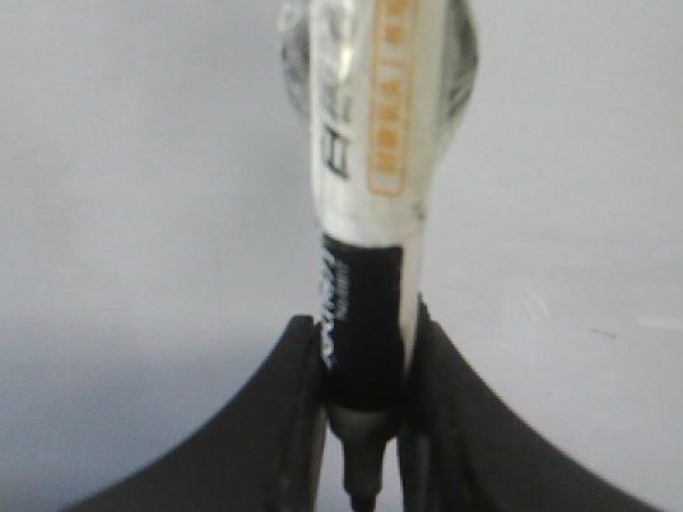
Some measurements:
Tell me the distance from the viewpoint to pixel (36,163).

Approx. 16.8 centimetres

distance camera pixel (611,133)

Approx. 14.9 centimetres

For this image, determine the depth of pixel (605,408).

Approx. 19.1 centimetres

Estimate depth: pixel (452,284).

Approx. 17.4 centimetres

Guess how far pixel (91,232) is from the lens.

Approx. 17.7 centimetres

